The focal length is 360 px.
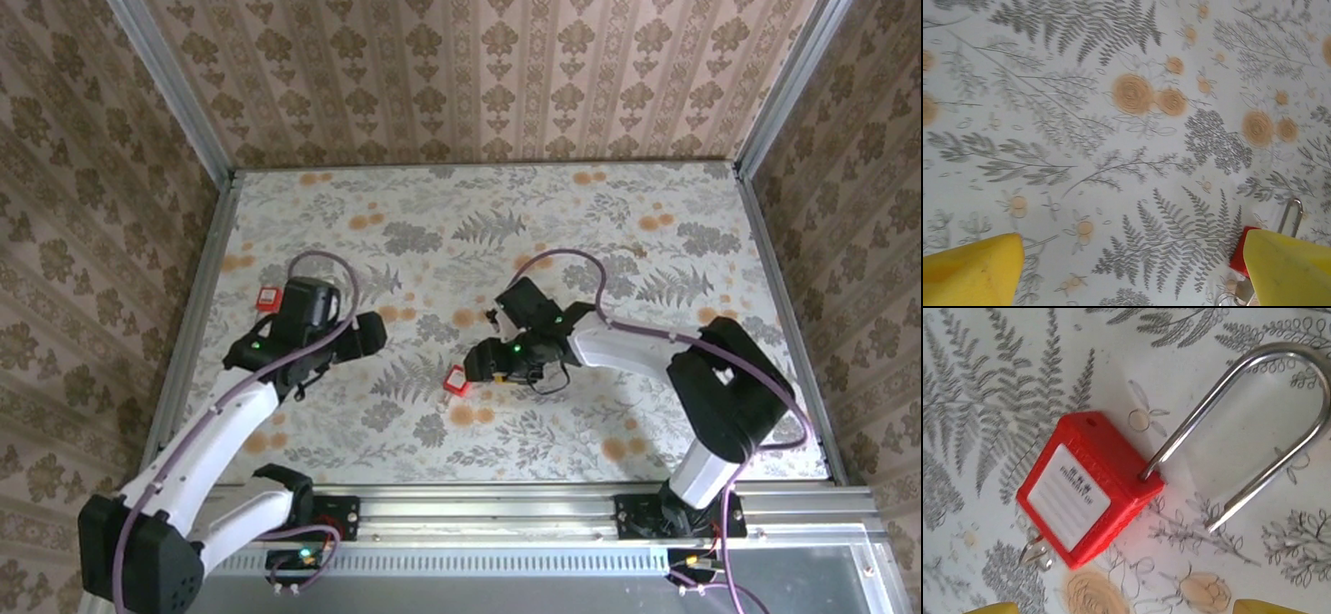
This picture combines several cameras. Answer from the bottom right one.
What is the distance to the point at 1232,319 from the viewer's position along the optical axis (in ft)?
0.329

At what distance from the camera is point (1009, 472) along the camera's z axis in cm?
17.2

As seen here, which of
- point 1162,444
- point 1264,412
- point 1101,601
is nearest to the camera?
point 1264,412

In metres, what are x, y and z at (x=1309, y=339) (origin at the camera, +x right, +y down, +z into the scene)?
(0.046, -0.030, 0.091)

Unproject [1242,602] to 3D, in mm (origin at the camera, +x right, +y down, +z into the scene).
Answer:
(29, 35, 86)

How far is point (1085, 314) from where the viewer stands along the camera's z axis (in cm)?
12.7

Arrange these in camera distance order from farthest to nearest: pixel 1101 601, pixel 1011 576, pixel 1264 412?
pixel 1011 576, pixel 1101 601, pixel 1264 412

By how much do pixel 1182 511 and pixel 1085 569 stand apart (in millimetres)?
60

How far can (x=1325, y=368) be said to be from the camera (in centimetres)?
9.0

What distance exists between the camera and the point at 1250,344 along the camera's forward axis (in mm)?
99

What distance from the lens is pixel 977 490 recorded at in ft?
0.628

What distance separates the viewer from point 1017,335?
0.486ft

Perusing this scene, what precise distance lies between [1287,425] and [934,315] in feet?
0.564

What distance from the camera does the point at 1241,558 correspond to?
11.4 centimetres

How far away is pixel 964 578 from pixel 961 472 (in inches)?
2.98

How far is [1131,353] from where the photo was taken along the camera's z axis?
0.120 m

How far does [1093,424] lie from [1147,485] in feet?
0.091

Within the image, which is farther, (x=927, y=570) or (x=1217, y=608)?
(x=927, y=570)

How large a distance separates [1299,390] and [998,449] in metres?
0.134

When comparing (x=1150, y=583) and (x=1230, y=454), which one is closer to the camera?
(x=1230, y=454)

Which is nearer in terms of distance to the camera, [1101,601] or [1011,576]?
[1101,601]

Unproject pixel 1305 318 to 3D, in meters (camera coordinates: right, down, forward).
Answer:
(0.045, -0.036, 0.091)

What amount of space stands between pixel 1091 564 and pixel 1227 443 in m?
0.082
